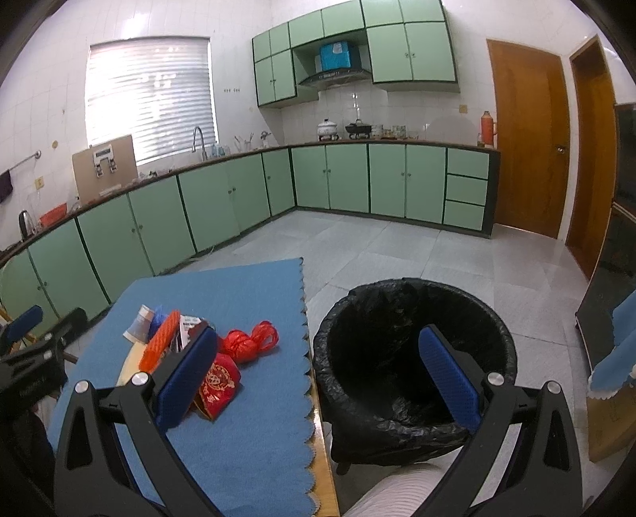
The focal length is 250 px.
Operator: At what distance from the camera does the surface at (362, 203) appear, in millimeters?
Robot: 2333
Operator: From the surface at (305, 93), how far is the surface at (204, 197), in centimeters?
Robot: 167
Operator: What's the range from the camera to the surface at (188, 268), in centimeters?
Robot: 176
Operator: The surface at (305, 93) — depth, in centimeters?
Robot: 232
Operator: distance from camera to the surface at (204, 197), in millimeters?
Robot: 1797
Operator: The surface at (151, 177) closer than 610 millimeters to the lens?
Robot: no
